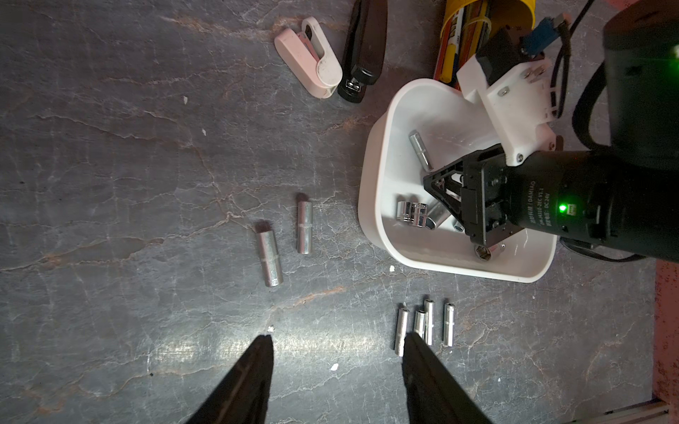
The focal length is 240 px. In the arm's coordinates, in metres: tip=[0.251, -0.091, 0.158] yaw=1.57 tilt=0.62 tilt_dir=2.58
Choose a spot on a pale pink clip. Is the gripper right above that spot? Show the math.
Pale pink clip: pixel (309, 58)
Spot straight below the gripper: (283, 272)
Error right in the image ≈ 0.019 m
Error up in the image ≈ 0.191 m
Image right, in the arm's axes = (cos(yaw), sin(yaw)) = (cos(1.57), sin(1.57)) = (0.001, 1.000)
Image up, in the arm's axes = (-sin(yaw), cos(yaw)) = (-1.000, 0.001)
Move = error right × image right + error up × image up = 0.019 × (0.001, 1.000) + 0.191 × (-1.000, 0.001) = (-0.191, 0.019) m
New position = tip + move = (0.251, -0.091) + (-0.191, 0.019) = (0.060, -0.072) m
Distance to move = √((-0.191)² + 0.019²) = 0.192 m
Lined up (within 0.02 m)? 0.192 ≥ 0.02, so no
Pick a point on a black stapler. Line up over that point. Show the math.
Black stapler: pixel (361, 52)
Spot straight below the gripper: (283, 272)
Error right in the image ≈ 0.065 m
Error up in the image ≈ 0.194 m
Image right, in the arm's axes = (cos(yaw), sin(yaw)) = (cos(1.57), sin(1.57)) = (0.001, 1.000)
Image up, in the arm's axes = (-sin(yaw), cos(yaw)) = (-1.000, 0.001)
Move = error right × image right + error up × image up = 0.065 × (0.001, 1.000) + 0.194 × (-1.000, 0.001) = (-0.194, 0.065) m
New position = tip + move = (0.251, -0.091) + (-0.194, 0.065) = (0.057, -0.026) m
Distance to move = √((-0.194)² + 0.065²) = 0.205 m
Lined up before moving (within 0.02 m)? 0.205 ≥ 0.02, so no
